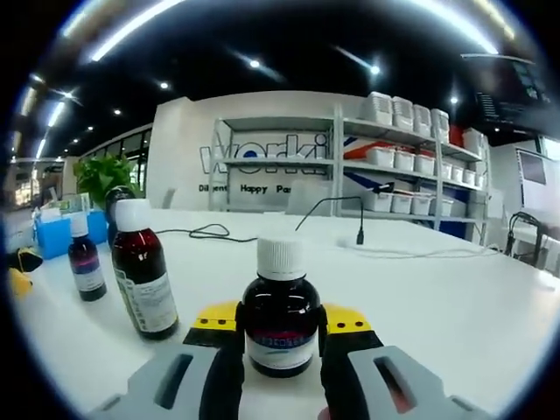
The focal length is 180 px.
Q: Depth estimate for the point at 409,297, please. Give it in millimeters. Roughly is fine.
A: 187 millimetres
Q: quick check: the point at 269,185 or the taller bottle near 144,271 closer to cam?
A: the taller bottle near 144,271
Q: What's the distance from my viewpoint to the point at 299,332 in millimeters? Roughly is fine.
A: 83 millimetres
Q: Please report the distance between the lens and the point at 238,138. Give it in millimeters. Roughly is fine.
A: 2559 millimetres
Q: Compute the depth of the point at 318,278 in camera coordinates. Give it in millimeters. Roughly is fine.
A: 259 millimetres
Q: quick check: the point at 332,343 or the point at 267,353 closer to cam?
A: the point at 332,343
